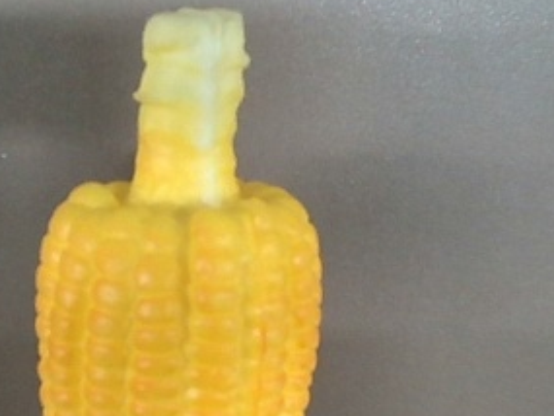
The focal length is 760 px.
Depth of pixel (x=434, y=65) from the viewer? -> 7.5 inches
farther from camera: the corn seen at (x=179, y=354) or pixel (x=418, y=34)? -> Pixel (x=418, y=34)
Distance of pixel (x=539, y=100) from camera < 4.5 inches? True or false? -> False
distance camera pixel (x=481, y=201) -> 7.9 inches
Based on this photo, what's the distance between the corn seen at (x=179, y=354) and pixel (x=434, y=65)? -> 4.1 inches
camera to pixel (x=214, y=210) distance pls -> 5.2 inches
